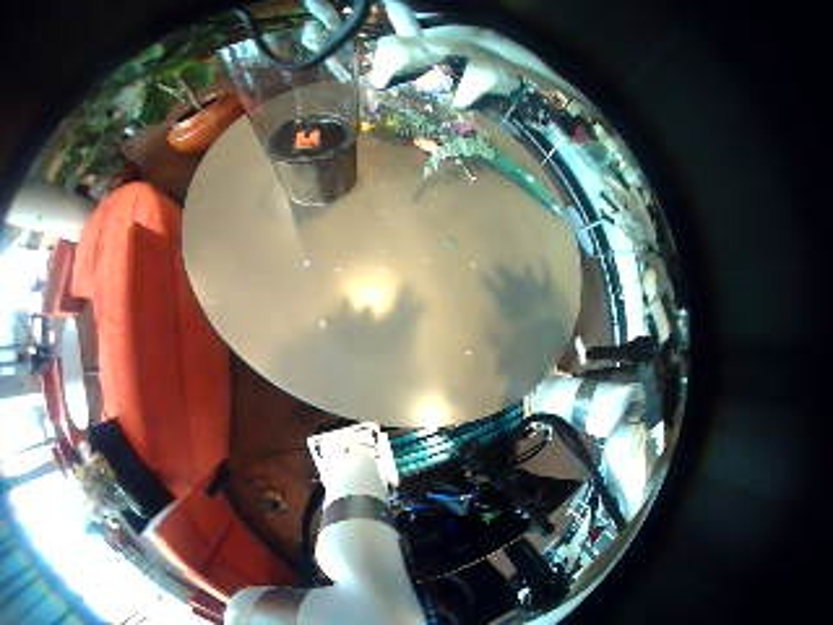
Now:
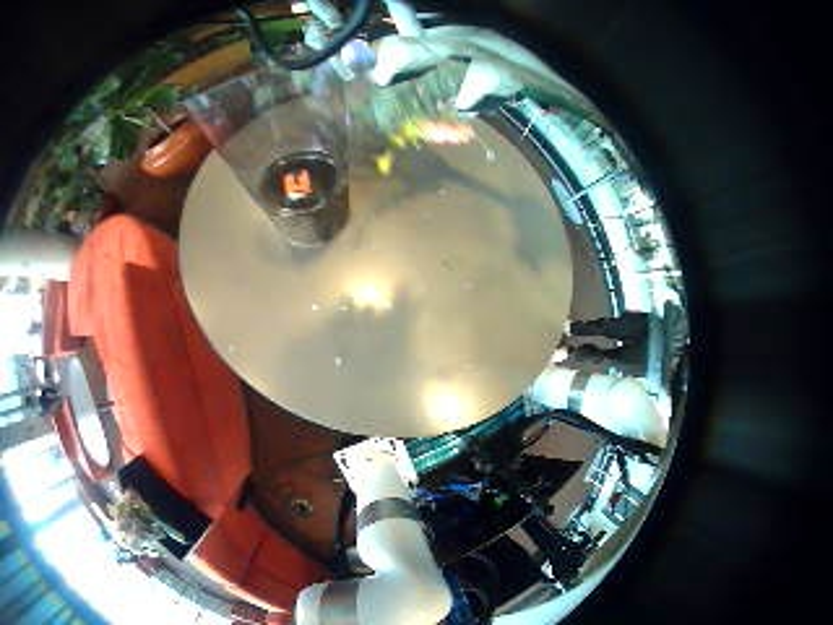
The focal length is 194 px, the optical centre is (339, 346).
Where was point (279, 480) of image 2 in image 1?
[255, 472]
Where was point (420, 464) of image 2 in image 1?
[404, 466]
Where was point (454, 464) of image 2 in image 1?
[442, 470]
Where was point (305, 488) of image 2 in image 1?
[281, 484]
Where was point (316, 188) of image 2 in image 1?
[325, 144]
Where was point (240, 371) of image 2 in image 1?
[219, 326]
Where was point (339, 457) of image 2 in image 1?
[314, 443]
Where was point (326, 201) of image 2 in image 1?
[333, 154]
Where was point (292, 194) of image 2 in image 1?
[302, 146]
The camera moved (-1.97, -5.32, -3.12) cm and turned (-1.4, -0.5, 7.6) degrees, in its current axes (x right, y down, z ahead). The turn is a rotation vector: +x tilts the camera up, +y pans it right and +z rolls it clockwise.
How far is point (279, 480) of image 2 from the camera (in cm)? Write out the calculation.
In image 1: (255, 472)
Lens distortion: too large to triangulate
Depth by eye ≈ 103.3 cm
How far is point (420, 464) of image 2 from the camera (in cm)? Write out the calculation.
In image 1: (404, 466)
Lens distortion: too large to triangulate
Depth by eye ≈ 36.4 cm
